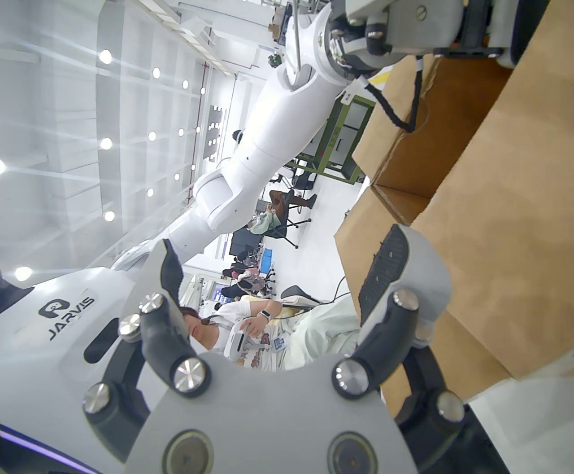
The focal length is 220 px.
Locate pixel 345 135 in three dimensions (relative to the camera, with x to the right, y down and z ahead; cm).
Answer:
(59.4, -82.2, 188.1)

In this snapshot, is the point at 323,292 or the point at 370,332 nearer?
the point at 370,332

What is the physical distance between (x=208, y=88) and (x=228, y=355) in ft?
24.784

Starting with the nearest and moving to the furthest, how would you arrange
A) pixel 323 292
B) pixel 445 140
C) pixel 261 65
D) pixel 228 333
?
pixel 445 140
pixel 228 333
pixel 323 292
pixel 261 65

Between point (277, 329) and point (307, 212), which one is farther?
point (307, 212)

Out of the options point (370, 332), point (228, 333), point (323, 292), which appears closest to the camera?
point (370, 332)

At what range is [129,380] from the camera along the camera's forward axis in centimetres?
6.6

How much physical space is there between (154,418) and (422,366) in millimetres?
82

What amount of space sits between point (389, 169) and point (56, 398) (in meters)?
0.546

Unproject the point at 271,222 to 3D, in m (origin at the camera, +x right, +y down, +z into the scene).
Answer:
(-0.135, -0.080, 3.376)

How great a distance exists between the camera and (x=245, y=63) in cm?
612.7

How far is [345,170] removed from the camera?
6.385ft

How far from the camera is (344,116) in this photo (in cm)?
157.6

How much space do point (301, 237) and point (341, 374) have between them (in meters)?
3.410

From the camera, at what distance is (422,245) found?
0.081 meters

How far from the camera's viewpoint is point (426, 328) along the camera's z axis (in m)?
0.072

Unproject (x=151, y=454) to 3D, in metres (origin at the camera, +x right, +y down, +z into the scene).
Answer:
(-0.030, 0.053, 0.045)

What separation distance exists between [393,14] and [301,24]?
0.153m

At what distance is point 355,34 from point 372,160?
269 mm

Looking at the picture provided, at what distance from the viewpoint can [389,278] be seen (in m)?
0.080

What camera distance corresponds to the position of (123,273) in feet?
1.469

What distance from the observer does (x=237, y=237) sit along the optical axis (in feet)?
18.763

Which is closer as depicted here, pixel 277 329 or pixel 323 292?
pixel 277 329
